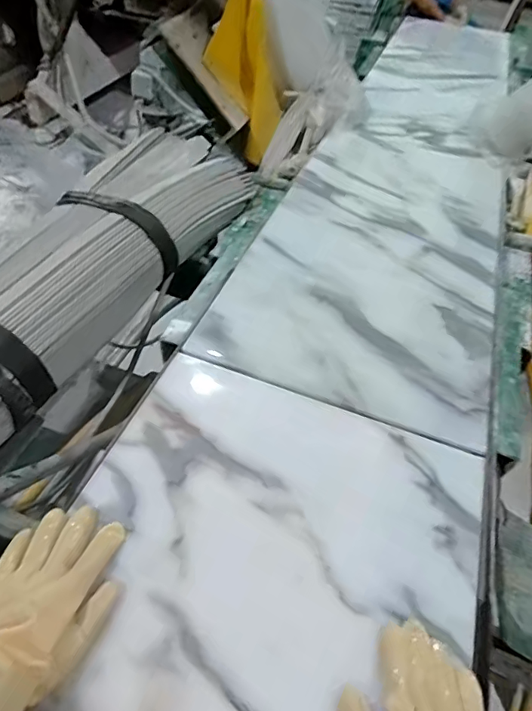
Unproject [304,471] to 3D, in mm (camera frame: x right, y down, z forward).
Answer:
(53, 159, 700)

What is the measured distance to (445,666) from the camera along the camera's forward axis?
0.506m

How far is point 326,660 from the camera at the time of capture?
49.8 centimetres

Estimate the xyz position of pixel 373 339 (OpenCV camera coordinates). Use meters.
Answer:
(0.172, -0.026, 0.811)

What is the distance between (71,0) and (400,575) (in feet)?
8.721

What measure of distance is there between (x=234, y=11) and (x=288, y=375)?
3.210 feet

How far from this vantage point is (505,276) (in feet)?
3.517

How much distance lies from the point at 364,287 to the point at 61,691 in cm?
71.0

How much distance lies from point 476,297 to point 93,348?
724 millimetres

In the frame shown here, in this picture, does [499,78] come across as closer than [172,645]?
No

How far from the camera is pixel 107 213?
100.7cm

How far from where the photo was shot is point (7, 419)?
0.826 meters

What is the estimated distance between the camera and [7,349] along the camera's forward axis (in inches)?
32.29

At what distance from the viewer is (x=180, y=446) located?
2.094 feet

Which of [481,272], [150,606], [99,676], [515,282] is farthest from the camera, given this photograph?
[515,282]

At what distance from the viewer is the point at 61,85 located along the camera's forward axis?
2399 mm

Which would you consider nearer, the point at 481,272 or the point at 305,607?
the point at 305,607

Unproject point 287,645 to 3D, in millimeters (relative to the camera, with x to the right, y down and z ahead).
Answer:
(21, 286, 506)

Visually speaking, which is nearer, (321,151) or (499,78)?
(321,151)

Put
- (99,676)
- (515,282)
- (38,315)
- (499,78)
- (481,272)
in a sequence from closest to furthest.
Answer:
(99,676) → (38,315) → (481,272) → (515,282) → (499,78)

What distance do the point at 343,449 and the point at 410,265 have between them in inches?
16.82

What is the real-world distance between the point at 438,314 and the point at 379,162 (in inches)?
20.95

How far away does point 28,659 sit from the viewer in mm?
444
